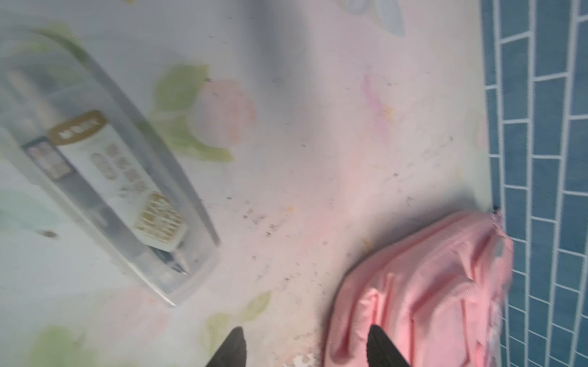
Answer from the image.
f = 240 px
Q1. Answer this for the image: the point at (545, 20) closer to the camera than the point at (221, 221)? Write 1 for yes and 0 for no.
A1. 0

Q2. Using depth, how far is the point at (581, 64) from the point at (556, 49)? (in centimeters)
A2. 3.6 cm

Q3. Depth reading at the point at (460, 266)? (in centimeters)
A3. 26.4 cm

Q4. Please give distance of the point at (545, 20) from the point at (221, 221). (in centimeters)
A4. 49.1 cm

